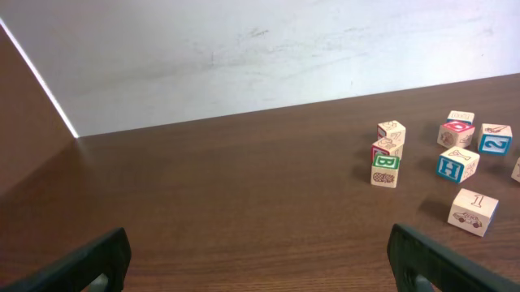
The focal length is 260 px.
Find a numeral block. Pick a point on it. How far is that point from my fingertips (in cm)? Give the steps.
Where the fingertips would meet: pixel (258, 239), depth ~ 9.5 cm
Numeral block: pixel (496, 135), depth ~ 34.6 cm
Ahead = object depth - fingertip depth = 34.6 - 9.5 = 25.1 cm
Right of the fingertips ~ 31.3 cm
Down from the fingertips ~ -4.9 cm
Distance = sqrt(ahead**2 + right**2 + down**2) = sqrt(25.1**2 + 31.3**2 + (-4.9)**2) = 40.4 cm
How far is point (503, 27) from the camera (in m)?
0.516
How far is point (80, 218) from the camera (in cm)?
40.1
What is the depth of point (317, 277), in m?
0.257
